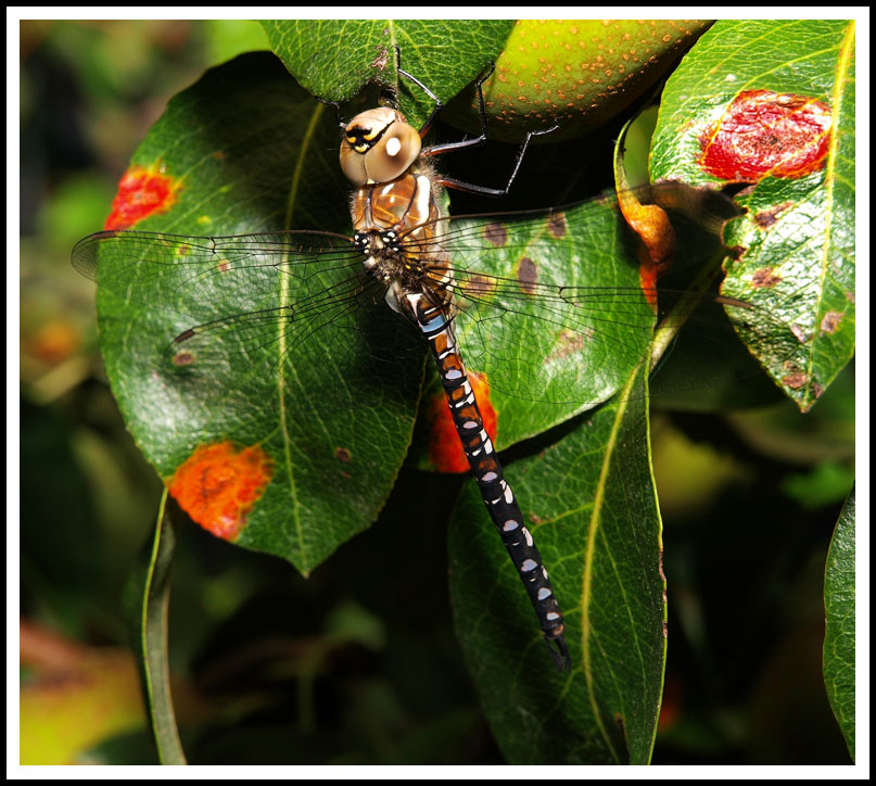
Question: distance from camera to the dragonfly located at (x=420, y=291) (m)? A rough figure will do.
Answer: 0.14 m

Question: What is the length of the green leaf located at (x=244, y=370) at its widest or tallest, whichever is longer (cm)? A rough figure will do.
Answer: 6 cm

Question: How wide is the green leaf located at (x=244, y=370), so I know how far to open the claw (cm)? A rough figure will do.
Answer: 3 cm

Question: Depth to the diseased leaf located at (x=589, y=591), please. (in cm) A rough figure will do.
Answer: 14 cm

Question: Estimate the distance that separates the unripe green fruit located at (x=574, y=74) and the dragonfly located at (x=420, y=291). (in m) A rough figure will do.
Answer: 0.03 m

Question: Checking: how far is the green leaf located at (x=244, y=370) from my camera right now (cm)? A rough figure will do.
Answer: 14 cm

